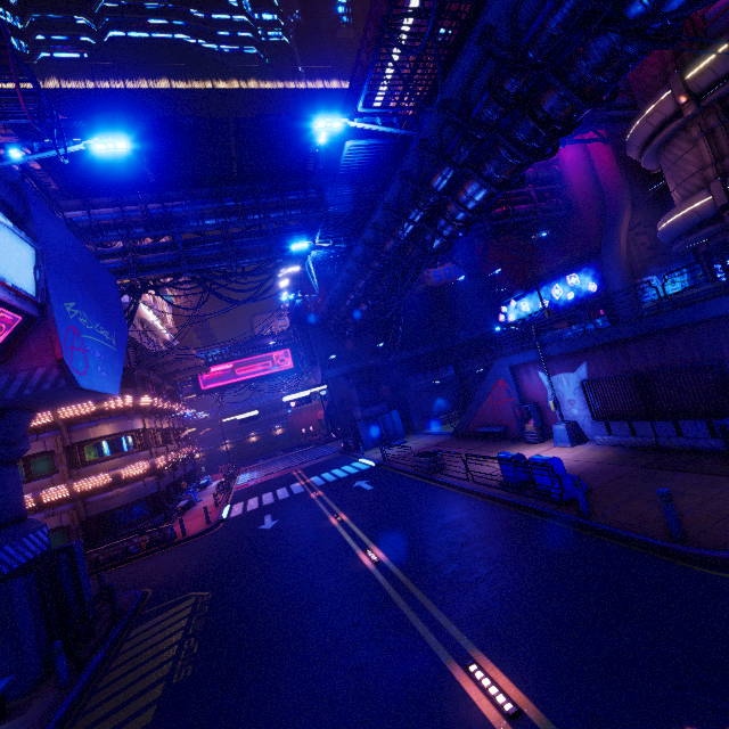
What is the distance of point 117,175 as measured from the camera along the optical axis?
61.0ft

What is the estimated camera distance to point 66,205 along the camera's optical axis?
1894 centimetres

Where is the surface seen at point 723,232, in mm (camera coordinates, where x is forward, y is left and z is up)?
(15430, -15213, 5569)

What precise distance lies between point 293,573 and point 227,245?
17.1m

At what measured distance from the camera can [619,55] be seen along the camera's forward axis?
26.6 ft

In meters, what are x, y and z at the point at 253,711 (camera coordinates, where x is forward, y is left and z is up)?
(6.72, 2.05, -6.39)

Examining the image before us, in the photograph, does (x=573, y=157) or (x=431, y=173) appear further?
(x=573, y=157)

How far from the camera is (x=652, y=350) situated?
13.2 m

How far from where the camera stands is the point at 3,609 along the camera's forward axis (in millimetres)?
9258

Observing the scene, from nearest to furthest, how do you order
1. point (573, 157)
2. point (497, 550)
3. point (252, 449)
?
1. point (497, 550)
2. point (573, 157)
3. point (252, 449)

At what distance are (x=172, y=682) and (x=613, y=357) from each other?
17420mm

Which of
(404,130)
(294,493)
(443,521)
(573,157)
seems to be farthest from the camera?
(573,157)

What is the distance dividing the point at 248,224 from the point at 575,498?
811 inches

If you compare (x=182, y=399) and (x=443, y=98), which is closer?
(x=443, y=98)

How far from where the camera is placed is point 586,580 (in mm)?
7645

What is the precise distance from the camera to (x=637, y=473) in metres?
11.7

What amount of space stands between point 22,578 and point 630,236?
36.3 m

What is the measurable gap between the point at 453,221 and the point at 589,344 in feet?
25.0

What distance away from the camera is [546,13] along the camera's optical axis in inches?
313

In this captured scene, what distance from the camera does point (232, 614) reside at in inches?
415

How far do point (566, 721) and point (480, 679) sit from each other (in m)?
1.34

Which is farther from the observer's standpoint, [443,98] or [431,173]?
[431,173]

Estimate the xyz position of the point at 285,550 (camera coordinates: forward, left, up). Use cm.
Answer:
(1441, 313, -736)
